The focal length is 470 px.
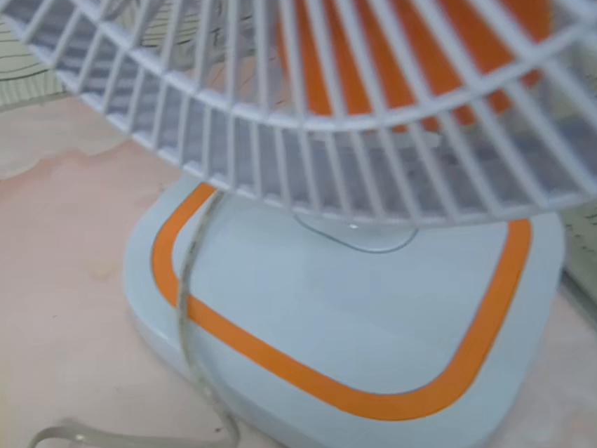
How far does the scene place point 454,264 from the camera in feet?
0.746

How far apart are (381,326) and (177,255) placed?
0.101 metres

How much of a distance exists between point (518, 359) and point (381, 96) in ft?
0.441

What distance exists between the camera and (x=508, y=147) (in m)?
0.108

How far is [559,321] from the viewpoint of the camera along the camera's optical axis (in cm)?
23.4

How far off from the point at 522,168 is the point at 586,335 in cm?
15.6

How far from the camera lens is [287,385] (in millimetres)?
181

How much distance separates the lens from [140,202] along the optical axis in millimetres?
285

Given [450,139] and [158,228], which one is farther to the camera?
[158,228]

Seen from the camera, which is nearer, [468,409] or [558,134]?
[558,134]

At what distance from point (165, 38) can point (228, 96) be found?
20 millimetres

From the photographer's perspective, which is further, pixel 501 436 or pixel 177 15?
pixel 501 436

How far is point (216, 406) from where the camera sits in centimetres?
19.4

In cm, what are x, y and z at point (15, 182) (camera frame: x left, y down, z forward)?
(19.0, -2.6, 29.5)

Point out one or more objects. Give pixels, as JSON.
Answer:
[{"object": "clear cord", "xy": [144, 445]}]

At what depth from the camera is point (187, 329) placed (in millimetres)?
192

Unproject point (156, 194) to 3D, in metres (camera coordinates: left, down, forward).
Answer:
(0.091, -0.017, 0.291)

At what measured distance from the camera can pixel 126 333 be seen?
21.9cm
